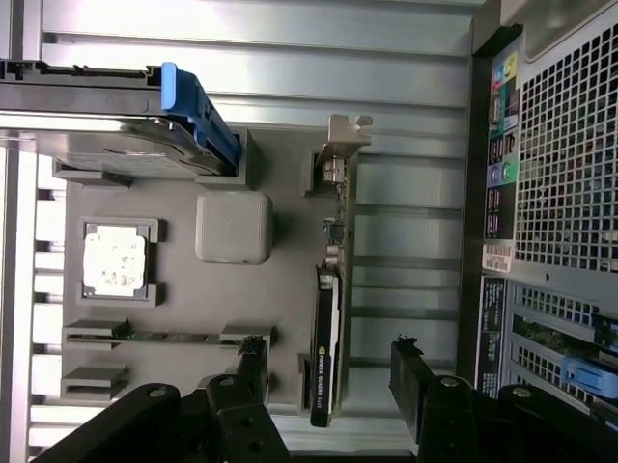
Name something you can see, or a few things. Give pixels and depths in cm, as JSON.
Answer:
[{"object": "gpu", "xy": [330, 328], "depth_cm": 21.4}]

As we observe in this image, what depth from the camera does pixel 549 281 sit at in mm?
205

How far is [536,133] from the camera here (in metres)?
0.225

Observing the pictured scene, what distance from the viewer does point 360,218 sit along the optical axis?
0.970 ft

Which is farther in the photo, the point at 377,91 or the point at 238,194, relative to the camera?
the point at 377,91

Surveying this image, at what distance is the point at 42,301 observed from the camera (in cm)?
29.4

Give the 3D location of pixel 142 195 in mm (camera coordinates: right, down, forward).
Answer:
(-125, -31, 285)

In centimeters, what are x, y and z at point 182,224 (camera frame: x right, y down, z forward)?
(-9.4, -0.9, 28.7)

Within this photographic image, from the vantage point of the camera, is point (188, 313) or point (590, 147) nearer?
point (590, 147)

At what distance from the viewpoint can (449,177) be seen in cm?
29.5

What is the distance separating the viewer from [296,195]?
290 mm

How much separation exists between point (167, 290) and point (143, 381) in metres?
0.073

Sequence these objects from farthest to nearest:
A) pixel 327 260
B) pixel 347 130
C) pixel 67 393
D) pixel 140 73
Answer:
pixel 67 393
pixel 327 260
pixel 347 130
pixel 140 73

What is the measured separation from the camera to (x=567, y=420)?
0.086m

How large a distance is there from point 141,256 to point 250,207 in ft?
0.523

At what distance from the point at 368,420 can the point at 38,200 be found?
31.0 cm

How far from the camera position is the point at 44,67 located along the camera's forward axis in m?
0.137

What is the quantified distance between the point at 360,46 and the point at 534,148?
0.150m
